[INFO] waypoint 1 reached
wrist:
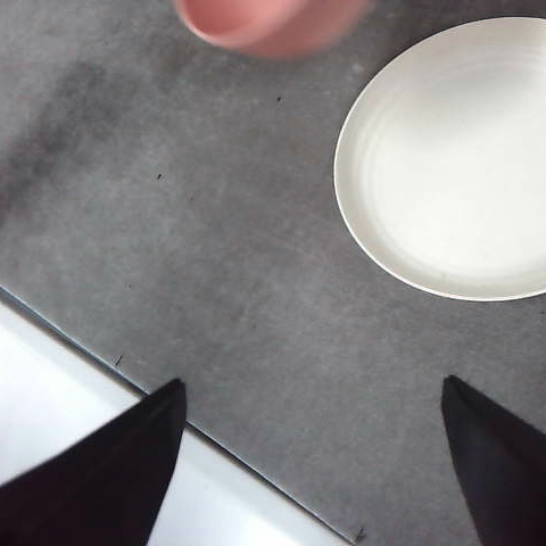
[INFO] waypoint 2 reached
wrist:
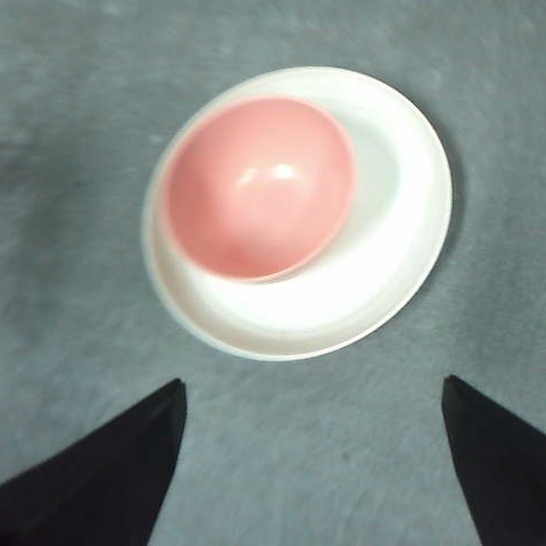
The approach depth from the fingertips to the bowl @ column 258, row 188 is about 0.27 meters.
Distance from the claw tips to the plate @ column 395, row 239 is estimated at 0.23 meters.
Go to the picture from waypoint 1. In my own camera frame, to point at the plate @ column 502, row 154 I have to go up.
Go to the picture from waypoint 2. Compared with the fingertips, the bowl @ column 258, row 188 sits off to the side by 0.04 meters to the left.
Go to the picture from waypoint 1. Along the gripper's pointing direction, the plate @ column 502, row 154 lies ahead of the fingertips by 0.25 meters.
